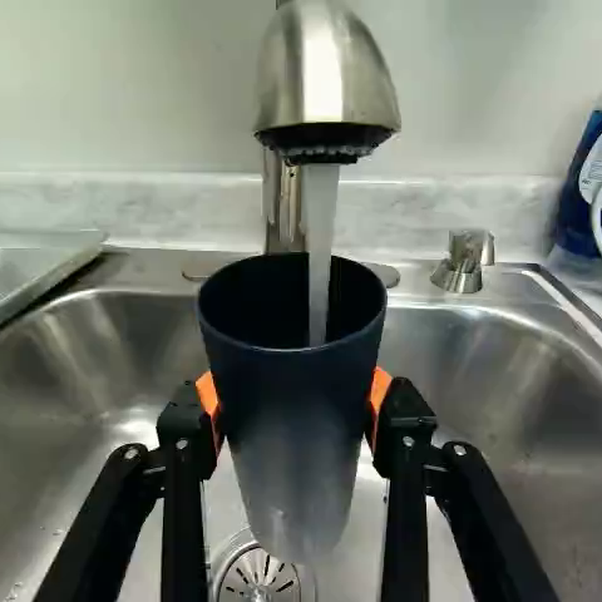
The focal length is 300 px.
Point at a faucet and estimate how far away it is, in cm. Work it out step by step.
Location: (326, 90)
Opposite edges: (255, 126), (400, 126)
Size in the image = 400 - 255 = 145 px
Physical size: about 4.7 cm
Depth = focal length * physical size / size in the image = 300 * 4.7 / 145 = 9.7 cm
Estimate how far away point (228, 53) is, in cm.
32.8
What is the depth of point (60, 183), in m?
0.413
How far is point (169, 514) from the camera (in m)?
0.097
